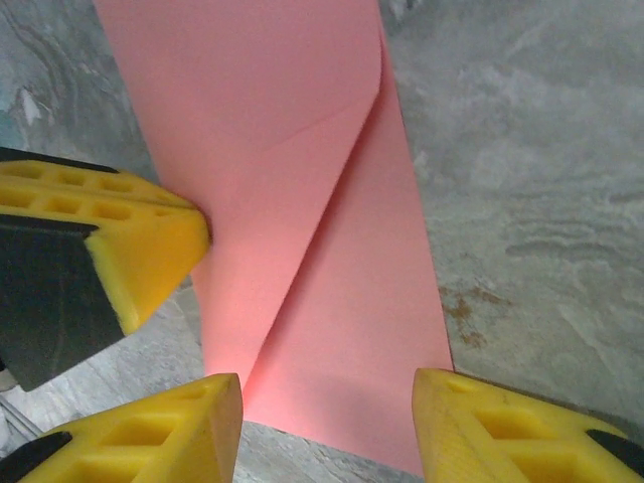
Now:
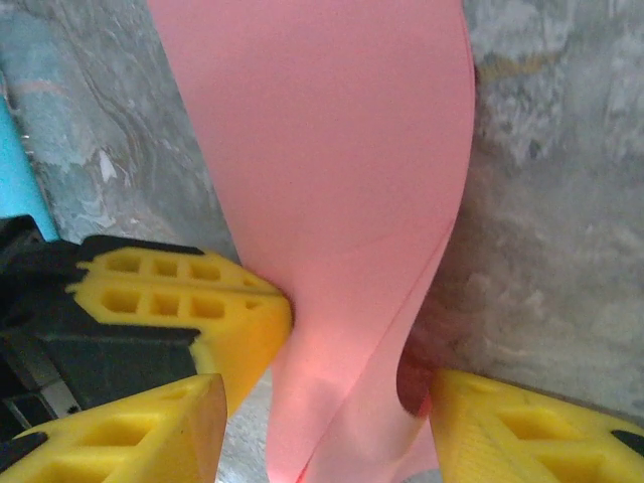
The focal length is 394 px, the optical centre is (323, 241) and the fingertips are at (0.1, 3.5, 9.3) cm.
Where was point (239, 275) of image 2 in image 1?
[154, 191]
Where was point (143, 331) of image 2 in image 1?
[33, 222]
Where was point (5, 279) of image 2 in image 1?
out of view
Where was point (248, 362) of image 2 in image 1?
[157, 267]
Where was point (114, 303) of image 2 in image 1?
[4, 198]
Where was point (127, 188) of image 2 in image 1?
[51, 127]
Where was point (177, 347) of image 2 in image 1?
[71, 240]
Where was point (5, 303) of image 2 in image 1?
out of view
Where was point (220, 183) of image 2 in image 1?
[138, 101]
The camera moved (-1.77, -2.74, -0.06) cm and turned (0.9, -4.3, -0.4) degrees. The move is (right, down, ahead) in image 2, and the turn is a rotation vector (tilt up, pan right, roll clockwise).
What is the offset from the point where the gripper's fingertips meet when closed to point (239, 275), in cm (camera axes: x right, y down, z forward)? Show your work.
Match in image 1: (154, 191)
Lens distortion: small
With the camera's turn undone = (154, 191) rotated by (-0.9, 4.3, 0.4) degrees = (189, 198)
Parallax in y = 198 - 275 = -77 px
Pixels from centre = 198 - 241 = -43 px
Depth = (focal length * move down - pixels from centre * move ahead) / parallax = (394 * (-2.74) - (-43) * (-0.06)) / (-77) = (-1079.56 - 2.58) / (-77) = -1082.14 / (-77) = 14.1 cm
Right of the camera = (x - centre x) * depth / focal length = (239 - 323) * 14.1 / 394 = -3.0 cm
Down from the camera = (y - centre y) * depth / focal length = (275 - 241) * 14.1 / 394 = 1.2 cm
Offset = (right, down, depth) - fingertips = (-3.0, 1.2, 14.1) - (0.1, 3.5, 9.3) = (-3.1, -2.3, 4.8) cm
Is that point where the fingertips would close? no
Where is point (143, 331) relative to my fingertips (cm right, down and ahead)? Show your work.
Match in image 1: (33, 222)
Lens distortion: small
With the camera's turn undone = (33, 222) rotated by (-0.9, 4.3, 0.4) degrees = (77, 227)
Parallax in y = 227 - 331 = -104 px
Pixels from centre = 227 - 241 = -14 px
Depth = (focal length * move down - pixels from centre * move ahead) / parallax = (394 * (-2.74) - (-14) * (-0.06)) / (-104) = (-1079.56 - 0.84) / (-104) = -1080.4 / (-104) = 10.4 cm
Right of the camera = (x - centre x) * depth / focal length = (143 - 323) * 10.4 / 394 = -4.8 cm
Down from the camera = (y - centre y) * depth / focal length = (331 - 241) * 10.4 / 394 = 2.4 cm
Offset = (right, down, depth) - fingertips = (-4.8, 2.4, 10.4) - (0.1, 3.5, 9.3) = (-4.9, -1.1, 1.1) cm
Is that point where the fingertips would close? maybe
